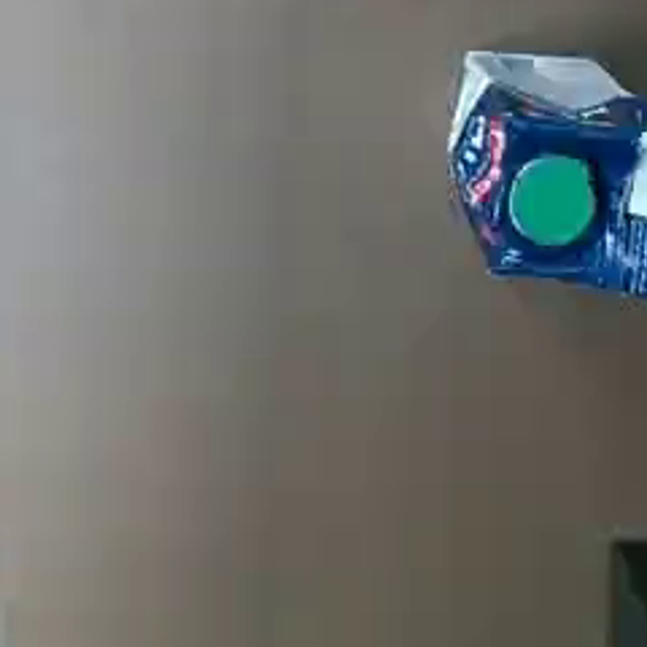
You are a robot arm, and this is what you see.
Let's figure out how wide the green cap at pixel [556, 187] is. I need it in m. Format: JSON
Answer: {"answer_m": 0.032}
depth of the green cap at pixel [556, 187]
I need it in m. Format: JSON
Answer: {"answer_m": 0.396}
